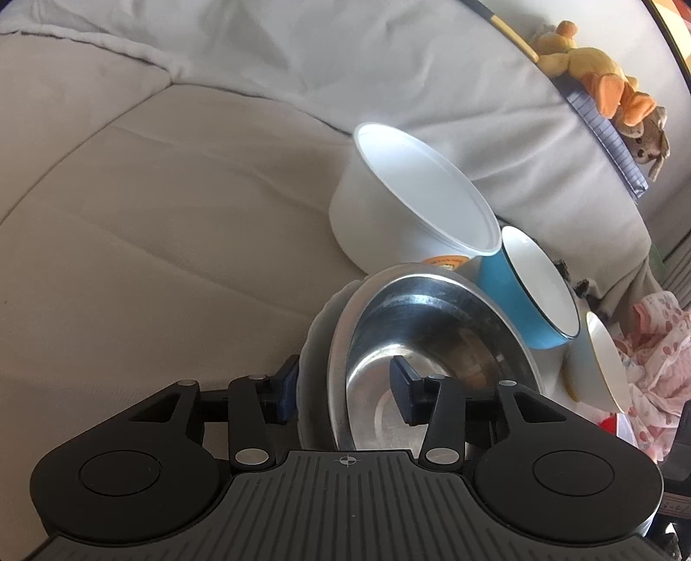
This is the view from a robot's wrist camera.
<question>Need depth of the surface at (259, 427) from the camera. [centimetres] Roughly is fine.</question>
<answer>7 cm</answer>
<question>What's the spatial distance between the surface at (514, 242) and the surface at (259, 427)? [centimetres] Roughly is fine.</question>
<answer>34 cm</answer>
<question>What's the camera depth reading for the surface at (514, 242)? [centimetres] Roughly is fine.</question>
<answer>33 cm</answer>
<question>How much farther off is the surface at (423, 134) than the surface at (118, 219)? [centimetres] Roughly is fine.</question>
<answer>26 cm</answer>
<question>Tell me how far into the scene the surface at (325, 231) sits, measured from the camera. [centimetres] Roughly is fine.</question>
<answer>27 cm</answer>
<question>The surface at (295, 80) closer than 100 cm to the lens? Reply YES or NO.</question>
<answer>YES</answer>
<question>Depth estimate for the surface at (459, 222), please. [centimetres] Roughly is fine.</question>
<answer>26 cm</answer>
